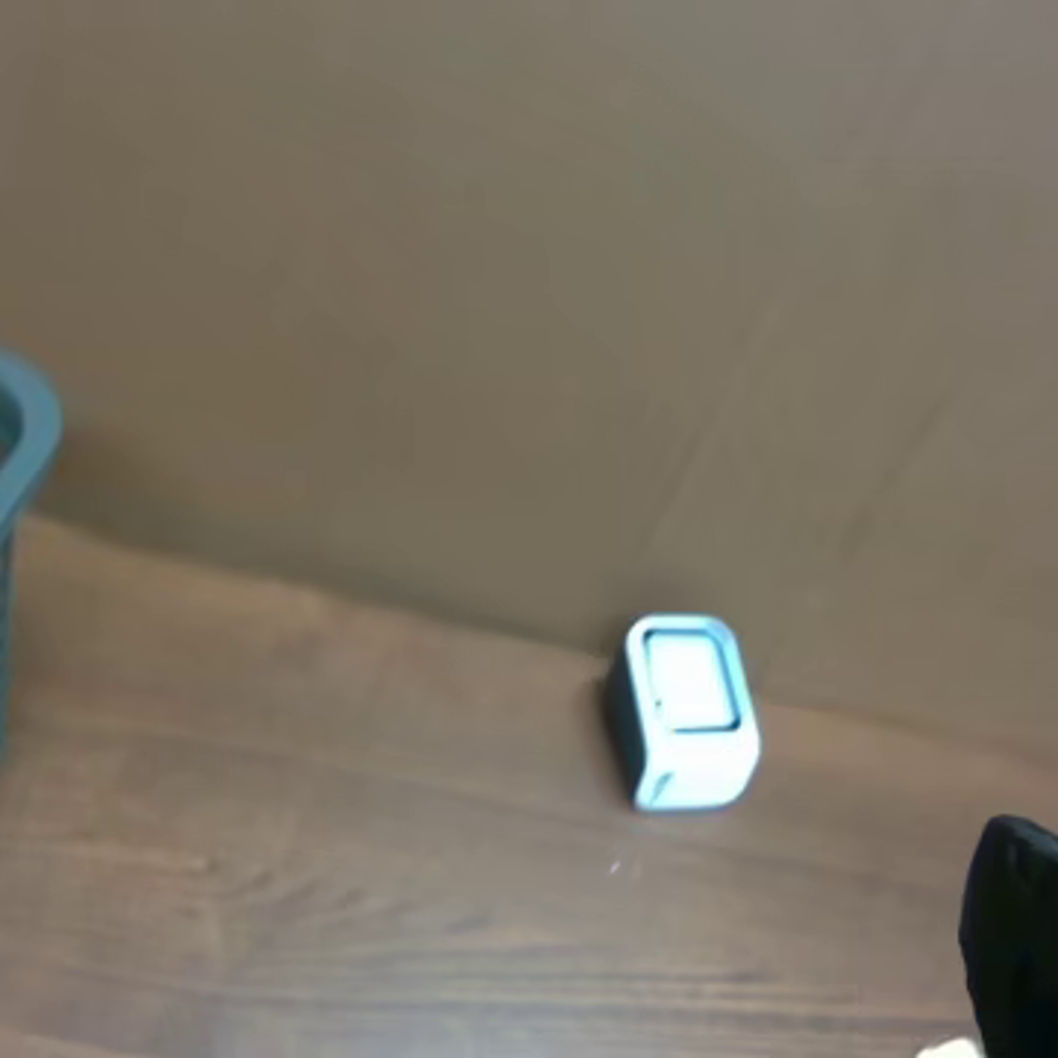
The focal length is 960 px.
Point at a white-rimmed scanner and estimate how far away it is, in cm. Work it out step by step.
Location: (680, 700)
Opposite edges: (666, 615), (695, 807)
Size in the image = √((695 - 666)² + (807 - 615)²) = 194 px
Real size ≈ 14.3 cm
Depth = focal length · real size / size in the image = 960 · 14.3 / 194 = 70.8 cm
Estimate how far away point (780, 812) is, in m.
0.738
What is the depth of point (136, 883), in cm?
58.8
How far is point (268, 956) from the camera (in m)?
0.573
